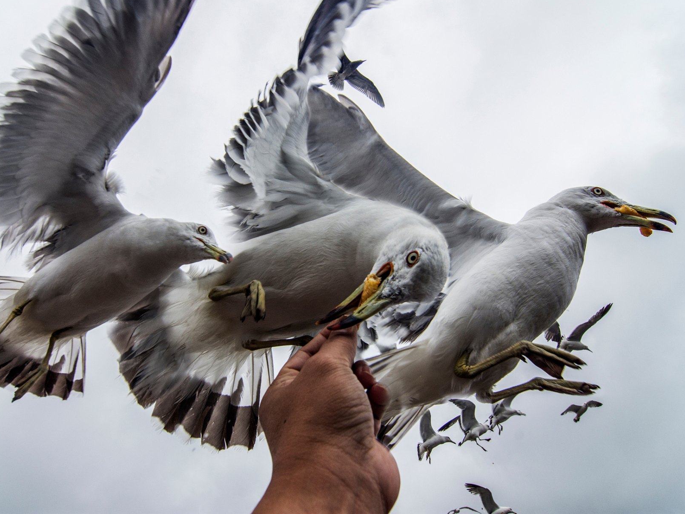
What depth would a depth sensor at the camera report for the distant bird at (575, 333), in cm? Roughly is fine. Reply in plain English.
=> About 428 cm.
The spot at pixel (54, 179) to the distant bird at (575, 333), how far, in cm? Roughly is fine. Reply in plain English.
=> Estimated: 352 cm.
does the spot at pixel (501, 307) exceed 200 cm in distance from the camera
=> yep
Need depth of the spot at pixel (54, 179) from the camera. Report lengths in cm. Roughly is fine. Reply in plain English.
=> Close to 361 cm.
